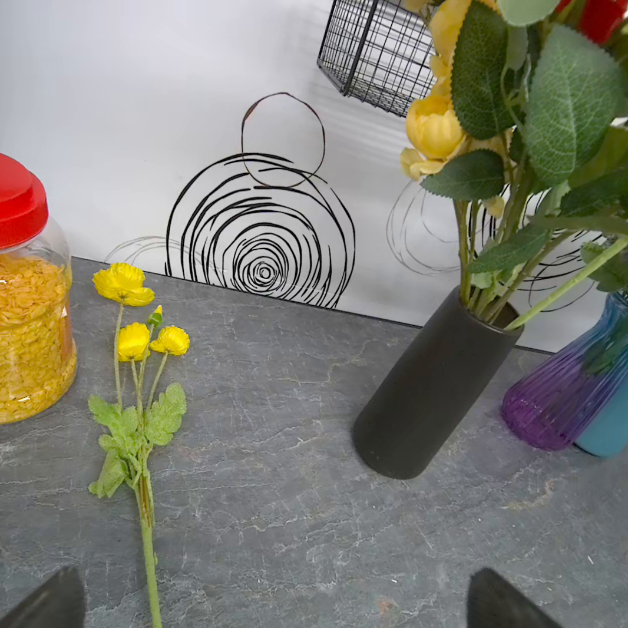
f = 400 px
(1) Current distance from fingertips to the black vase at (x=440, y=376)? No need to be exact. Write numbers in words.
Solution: thirty-three centimetres
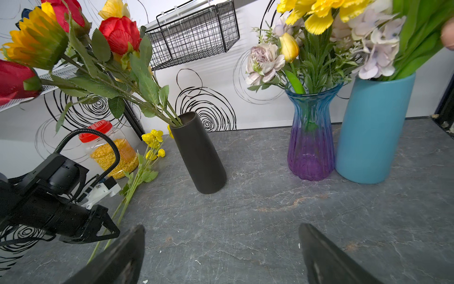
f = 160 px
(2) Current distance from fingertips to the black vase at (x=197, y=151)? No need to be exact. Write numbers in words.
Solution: twenty-nine centimetres
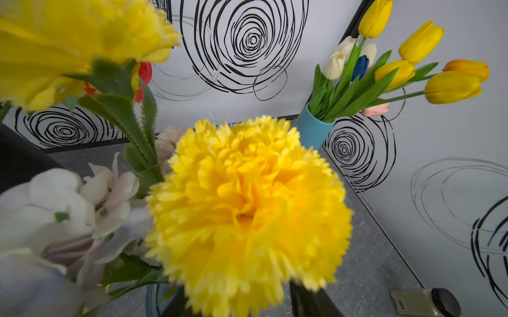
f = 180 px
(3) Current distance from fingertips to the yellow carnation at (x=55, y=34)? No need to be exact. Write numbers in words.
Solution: twelve centimetres
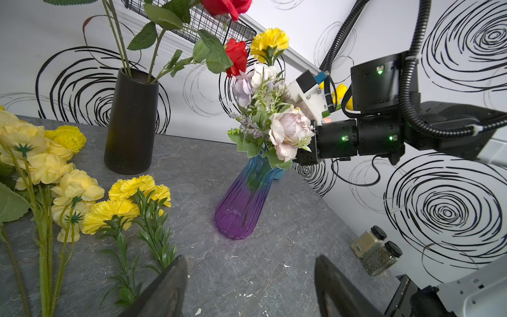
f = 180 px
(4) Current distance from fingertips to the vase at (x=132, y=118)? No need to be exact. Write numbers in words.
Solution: thirty-eight centimetres
